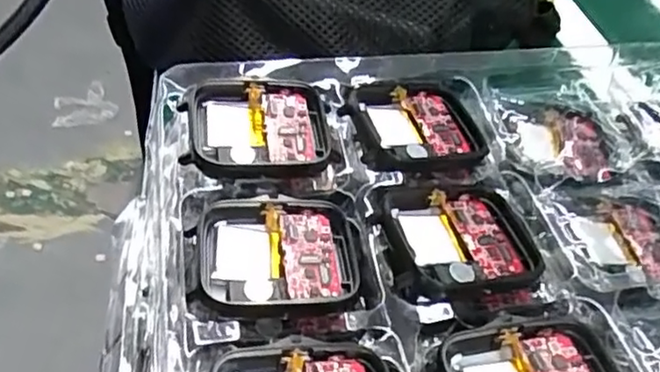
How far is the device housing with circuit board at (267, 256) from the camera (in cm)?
17.9
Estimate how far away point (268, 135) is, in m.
0.199
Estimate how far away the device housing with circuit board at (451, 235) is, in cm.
18.9
